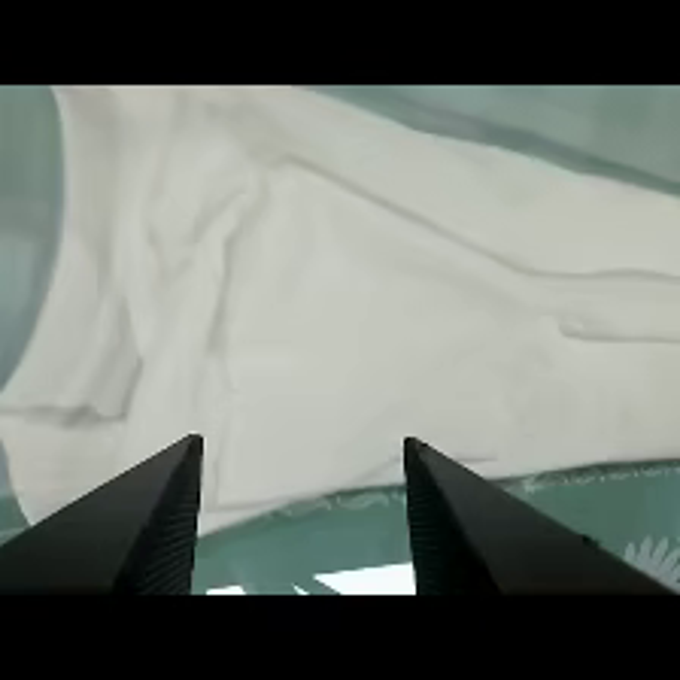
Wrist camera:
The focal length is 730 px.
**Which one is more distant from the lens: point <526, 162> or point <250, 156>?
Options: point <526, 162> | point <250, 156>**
point <526, 162>

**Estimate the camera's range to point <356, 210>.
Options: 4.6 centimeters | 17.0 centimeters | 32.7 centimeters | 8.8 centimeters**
32.7 centimeters

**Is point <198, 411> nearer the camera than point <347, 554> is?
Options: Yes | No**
Yes

